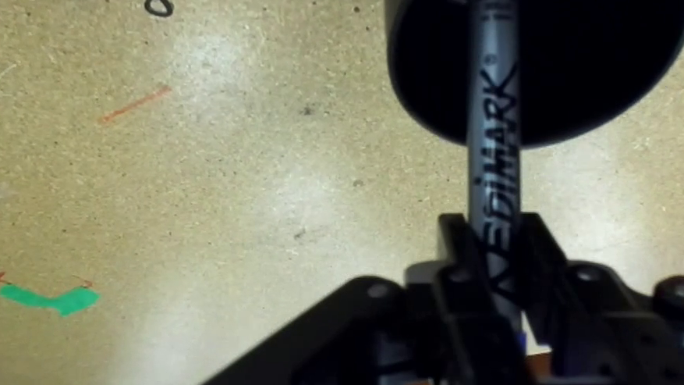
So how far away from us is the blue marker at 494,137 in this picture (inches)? About 6.0 inches.
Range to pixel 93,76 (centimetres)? About 29.9 centimetres.
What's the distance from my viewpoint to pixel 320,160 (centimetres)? About 34.6 centimetres.
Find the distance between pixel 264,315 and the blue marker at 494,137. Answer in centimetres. About 39.6 centimetres.
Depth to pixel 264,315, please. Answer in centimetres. About 51.3 centimetres.
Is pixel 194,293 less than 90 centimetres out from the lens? Yes.
